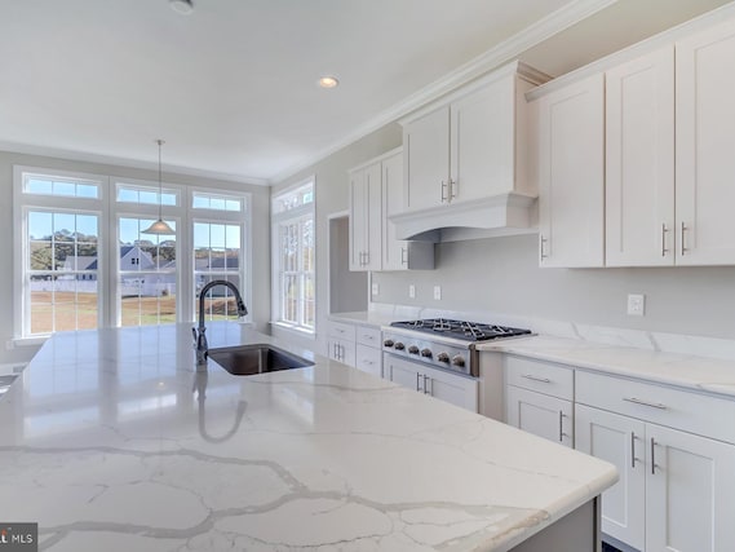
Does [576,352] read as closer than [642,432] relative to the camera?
No

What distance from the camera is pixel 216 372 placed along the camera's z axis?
1.57 meters

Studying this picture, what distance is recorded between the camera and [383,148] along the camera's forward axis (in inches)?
163

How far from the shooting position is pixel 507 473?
79 cm

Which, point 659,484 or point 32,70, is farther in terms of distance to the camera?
point 32,70

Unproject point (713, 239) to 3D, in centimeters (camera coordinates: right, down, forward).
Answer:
(146, -15, 171)

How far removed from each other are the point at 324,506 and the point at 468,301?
2.70 meters

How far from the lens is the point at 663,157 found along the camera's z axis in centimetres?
186

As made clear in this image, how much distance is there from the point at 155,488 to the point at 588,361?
6.01 feet

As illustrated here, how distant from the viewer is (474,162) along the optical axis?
2.60 m

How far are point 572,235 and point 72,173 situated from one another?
6.01m

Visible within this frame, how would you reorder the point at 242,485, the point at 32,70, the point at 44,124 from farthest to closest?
the point at 44,124
the point at 32,70
the point at 242,485

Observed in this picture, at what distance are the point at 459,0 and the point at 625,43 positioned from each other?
97 centimetres

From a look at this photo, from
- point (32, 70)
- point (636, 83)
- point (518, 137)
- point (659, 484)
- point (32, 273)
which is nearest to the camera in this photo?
point (659, 484)

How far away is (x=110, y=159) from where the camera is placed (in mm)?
5432

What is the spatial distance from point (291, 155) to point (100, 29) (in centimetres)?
291

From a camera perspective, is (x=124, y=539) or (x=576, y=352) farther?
(x=576, y=352)

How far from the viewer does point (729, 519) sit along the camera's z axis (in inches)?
58.1

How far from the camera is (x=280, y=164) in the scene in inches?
230

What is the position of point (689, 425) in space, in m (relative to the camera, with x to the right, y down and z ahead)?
(1.24, 0.58, 1.56)

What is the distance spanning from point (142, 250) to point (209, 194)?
130 cm

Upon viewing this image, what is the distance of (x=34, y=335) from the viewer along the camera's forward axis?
16.8 ft

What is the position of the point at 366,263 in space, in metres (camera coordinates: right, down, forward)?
(-0.01, -0.13, 3.90)
